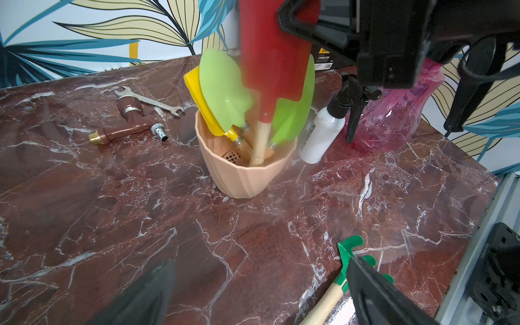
- From the camera's view, is it false that the yellow spade near [197, 93] is to the right of the gripper?
1. no 2. yes
- 2
- Does moving the yellow spade near [197, 93] rightward, as the camera sees it, eat into the gap between it and the white spray bottle near [318, 135]?
1. yes 2. no
- 1
- If this photo were flipped vertically, would the white spray bottle near [318, 135] appear on the right or left side of the gripper?
1. right 2. left
- 1
- If the yellow spade near [197, 93] were picked up and set down right beside the white spray bottle near [318, 135], would it have moved mostly toward the camera or away from the camera?
1. away from the camera 2. toward the camera
- 1
